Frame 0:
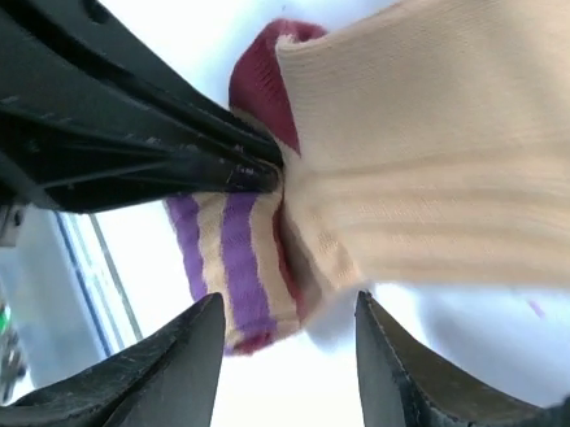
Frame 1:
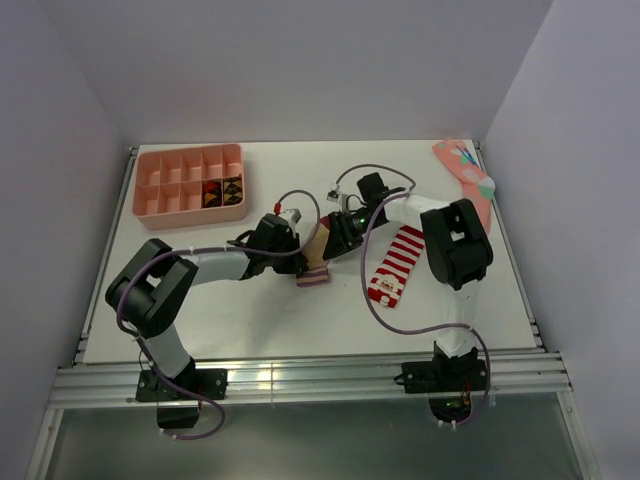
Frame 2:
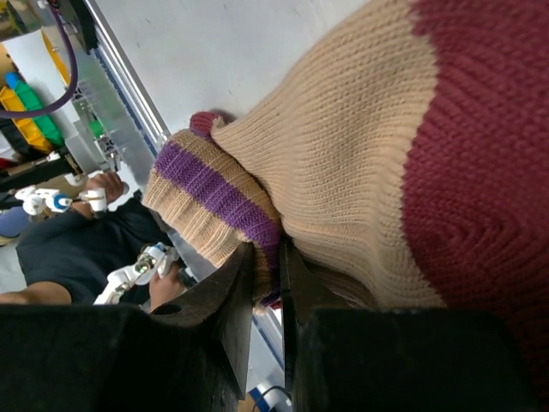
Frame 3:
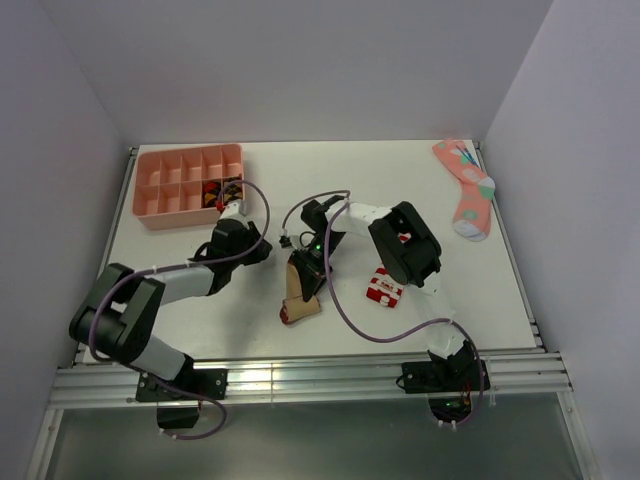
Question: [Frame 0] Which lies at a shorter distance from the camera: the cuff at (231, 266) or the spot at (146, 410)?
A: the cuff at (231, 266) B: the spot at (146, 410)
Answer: B: the spot at (146, 410)

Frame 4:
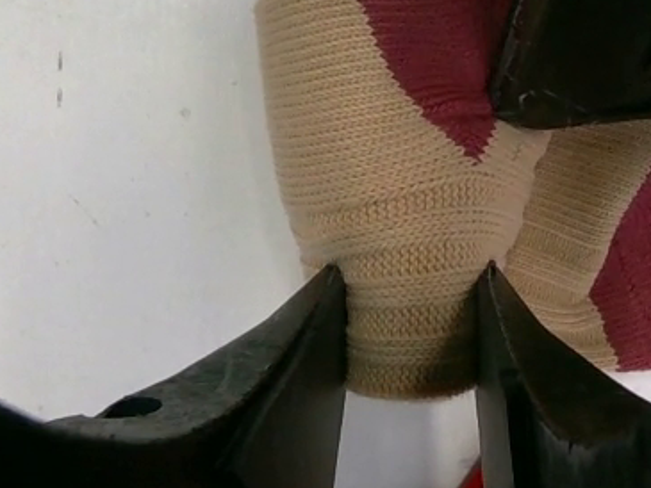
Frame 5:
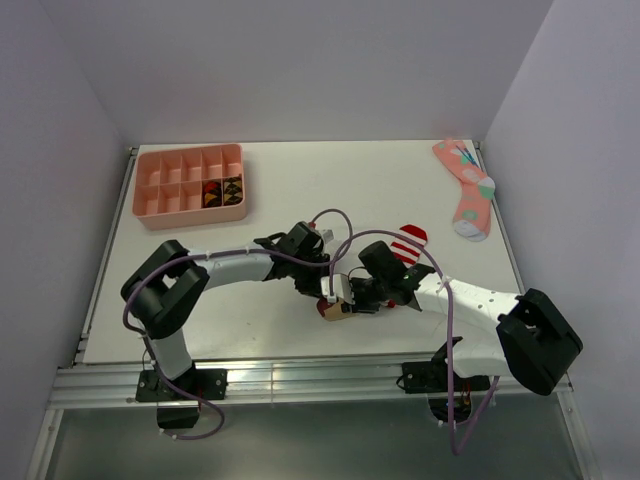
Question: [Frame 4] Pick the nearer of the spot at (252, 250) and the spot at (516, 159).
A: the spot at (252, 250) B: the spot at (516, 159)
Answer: B: the spot at (516, 159)

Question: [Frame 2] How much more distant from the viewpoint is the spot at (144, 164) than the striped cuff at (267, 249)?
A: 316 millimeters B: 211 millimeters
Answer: A: 316 millimeters

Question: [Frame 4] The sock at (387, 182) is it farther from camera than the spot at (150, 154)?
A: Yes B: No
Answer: B: No

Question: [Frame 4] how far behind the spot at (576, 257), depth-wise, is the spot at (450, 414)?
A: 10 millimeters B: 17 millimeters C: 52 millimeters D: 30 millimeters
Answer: D: 30 millimeters

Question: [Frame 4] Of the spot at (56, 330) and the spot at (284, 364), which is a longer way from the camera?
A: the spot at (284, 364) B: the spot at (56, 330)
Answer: B: the spot at (56, 330)

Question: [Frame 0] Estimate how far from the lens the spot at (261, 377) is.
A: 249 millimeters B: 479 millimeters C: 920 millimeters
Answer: A: 249 millimeters

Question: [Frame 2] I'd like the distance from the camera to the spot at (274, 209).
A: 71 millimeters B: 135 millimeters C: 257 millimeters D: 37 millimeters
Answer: B: 135 millimeters

